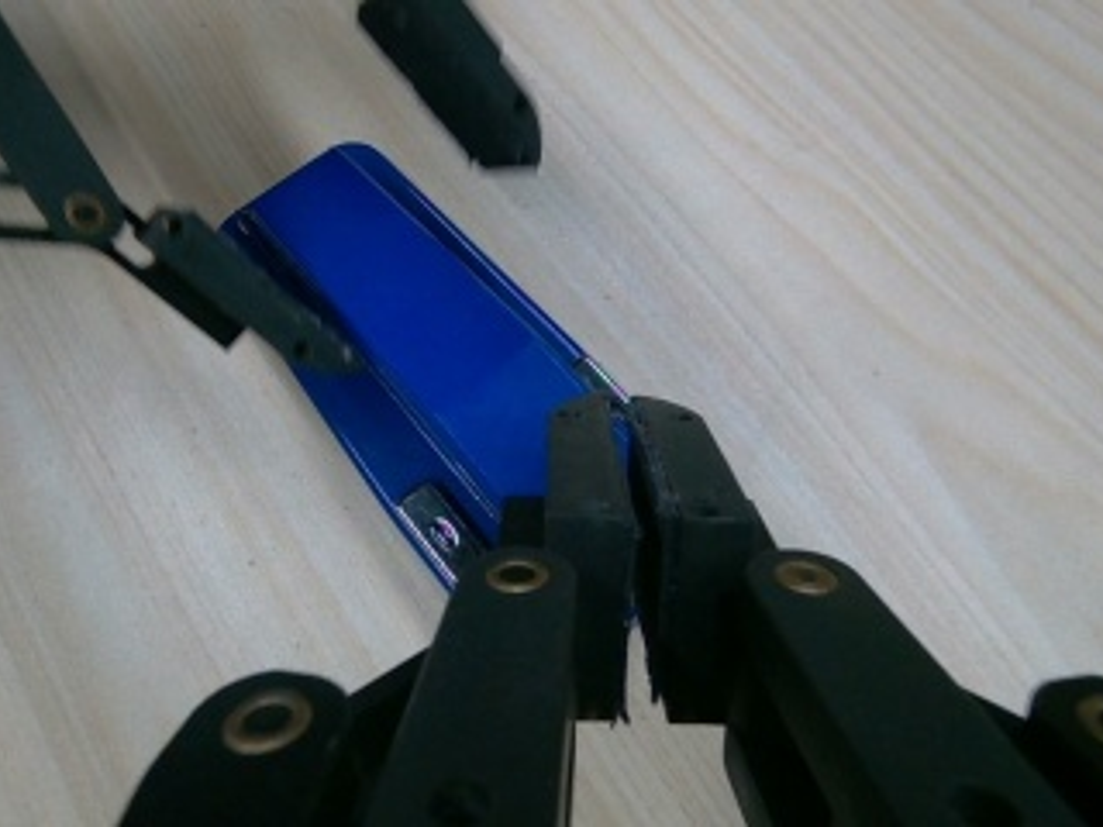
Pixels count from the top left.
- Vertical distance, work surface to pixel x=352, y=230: 25mm
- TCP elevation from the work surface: 61mm
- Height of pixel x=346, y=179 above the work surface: 24mm
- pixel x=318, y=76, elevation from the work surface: 0mm
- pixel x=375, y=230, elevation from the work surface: 25mm
